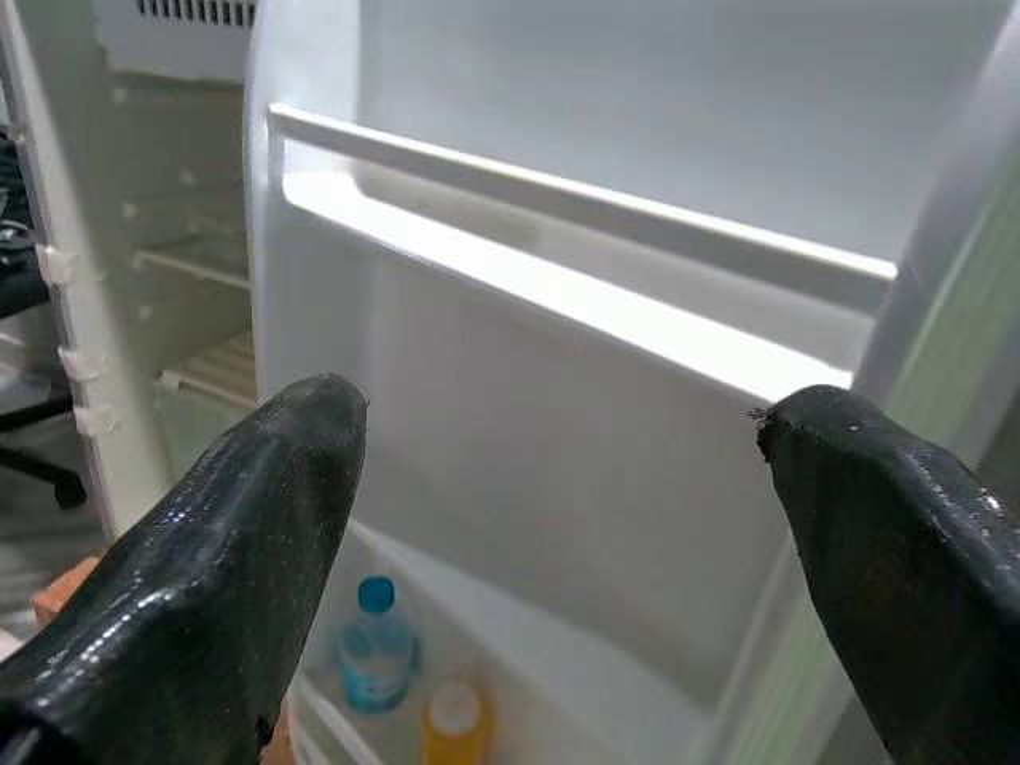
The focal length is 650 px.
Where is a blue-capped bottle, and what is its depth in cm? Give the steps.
Location: (376, 649)
Endpoints: (335, 662), (415, 630)
Size in the image = sqrt((415 - 335)^2 + (662 - 630)^2) = 86 px
Real size ≈ 7.3 cm
Depth = focal length * real size / size in the image = 650 * 7.3 / 86 = 55.2 cm
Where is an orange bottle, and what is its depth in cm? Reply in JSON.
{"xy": [455, 727], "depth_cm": 47.8}
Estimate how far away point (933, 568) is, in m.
0.064
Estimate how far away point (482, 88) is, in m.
0.333
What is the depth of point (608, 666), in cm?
34.9
